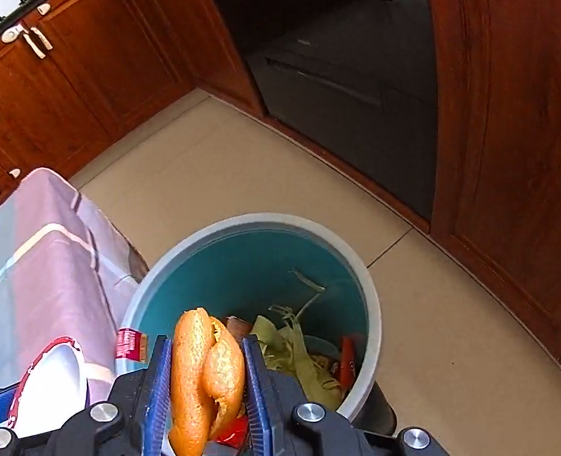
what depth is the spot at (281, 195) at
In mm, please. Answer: 968 millimeters.
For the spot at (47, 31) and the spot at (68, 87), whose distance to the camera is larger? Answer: The spot at (68, 87).
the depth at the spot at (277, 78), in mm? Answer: 808 millimeters.
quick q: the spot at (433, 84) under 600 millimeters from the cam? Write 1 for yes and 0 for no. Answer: 1
